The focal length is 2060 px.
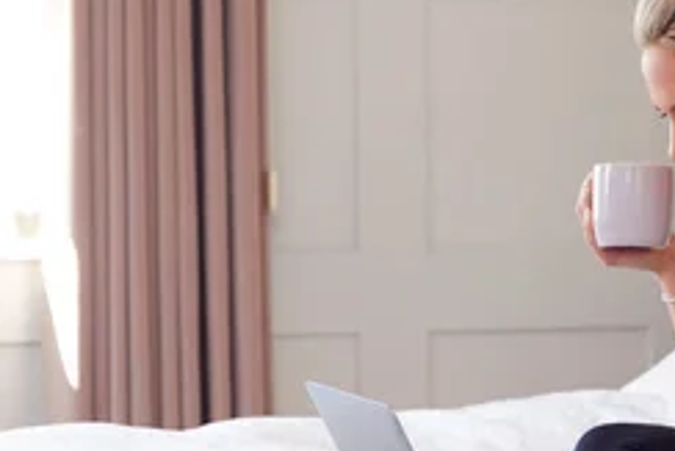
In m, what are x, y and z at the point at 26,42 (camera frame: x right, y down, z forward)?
(-0.63, -0.37, 4.19)

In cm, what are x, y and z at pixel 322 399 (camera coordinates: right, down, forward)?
(-2, 17, 207)

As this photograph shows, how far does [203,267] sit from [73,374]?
0.33 metres

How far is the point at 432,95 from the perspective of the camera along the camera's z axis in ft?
13.8

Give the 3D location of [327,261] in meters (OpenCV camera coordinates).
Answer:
(-0.02, 0.07, 4.18)

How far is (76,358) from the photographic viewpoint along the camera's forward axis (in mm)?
3966

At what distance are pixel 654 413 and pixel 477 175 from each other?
1473 mm

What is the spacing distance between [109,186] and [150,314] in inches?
10.3

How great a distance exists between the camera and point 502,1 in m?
4.25

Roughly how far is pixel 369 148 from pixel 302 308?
35 cm

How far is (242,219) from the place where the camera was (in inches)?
158

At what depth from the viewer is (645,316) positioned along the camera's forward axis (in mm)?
4300

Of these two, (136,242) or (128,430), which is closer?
(128,430)

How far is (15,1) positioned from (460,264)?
1.06 m

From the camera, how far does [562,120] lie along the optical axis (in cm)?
428

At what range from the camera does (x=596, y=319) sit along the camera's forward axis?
428cm

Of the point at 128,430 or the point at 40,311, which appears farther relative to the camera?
the point at 40,311

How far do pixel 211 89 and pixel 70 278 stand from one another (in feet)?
1.49

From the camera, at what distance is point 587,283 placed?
4.28m

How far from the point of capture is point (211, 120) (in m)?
4.01
